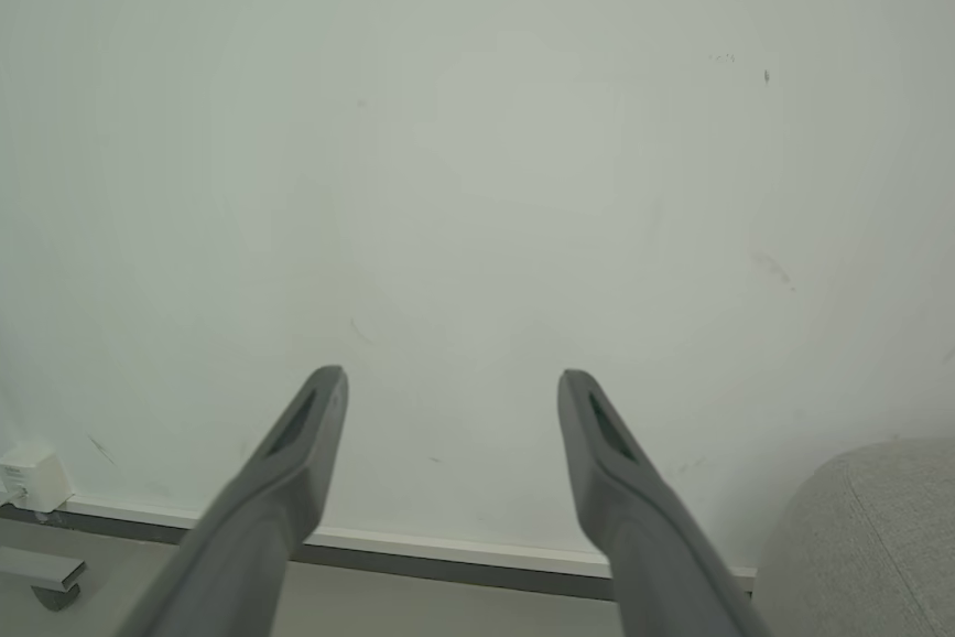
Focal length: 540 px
The physical width of the white wall socket comes out to 0.09 metres.
The scene depth at the white wall socket is 0.74 metres.
